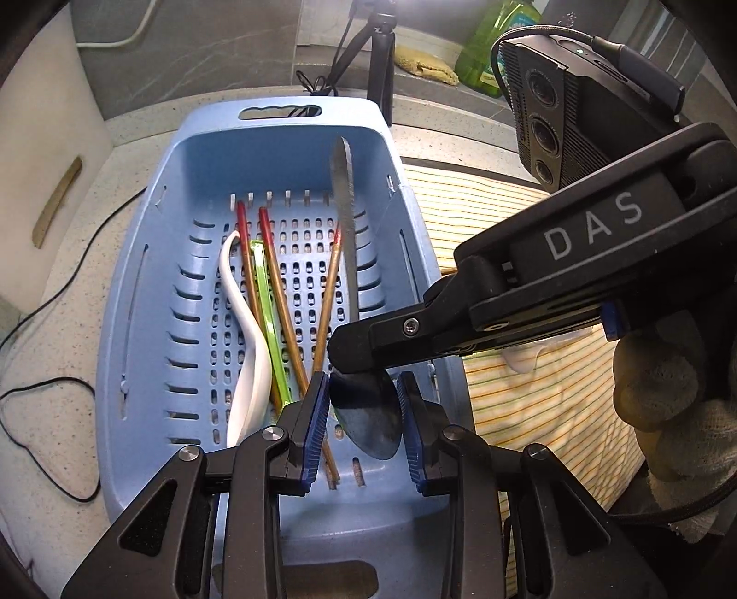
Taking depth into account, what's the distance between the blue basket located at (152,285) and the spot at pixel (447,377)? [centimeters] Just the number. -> 17.9
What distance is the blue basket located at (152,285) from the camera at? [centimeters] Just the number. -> 14.2
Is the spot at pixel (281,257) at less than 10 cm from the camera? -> No.
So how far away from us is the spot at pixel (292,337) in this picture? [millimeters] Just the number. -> 188
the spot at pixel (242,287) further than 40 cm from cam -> No.
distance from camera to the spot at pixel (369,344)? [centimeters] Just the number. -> 9.5
